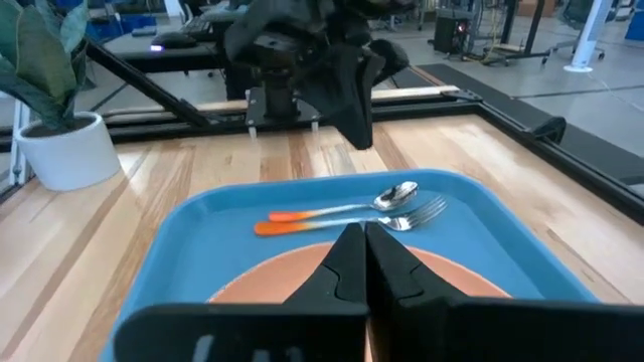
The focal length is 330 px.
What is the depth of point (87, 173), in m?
0.410
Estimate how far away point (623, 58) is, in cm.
409.5
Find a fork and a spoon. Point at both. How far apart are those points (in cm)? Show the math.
Fork: at (415, 217), depth ≈ 34.8 cm
Spoon: at (396, 195), depth ≈ 37.0 cm
Offset in the image plane ≈ 2.7 cm
Depth offset = 37.0 - 34.8 = 2.2 cm
Distance = √(offset in the image plane² + depth offset²) = √(2.7² + 2.2²) = 3.5 cm
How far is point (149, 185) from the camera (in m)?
0.417
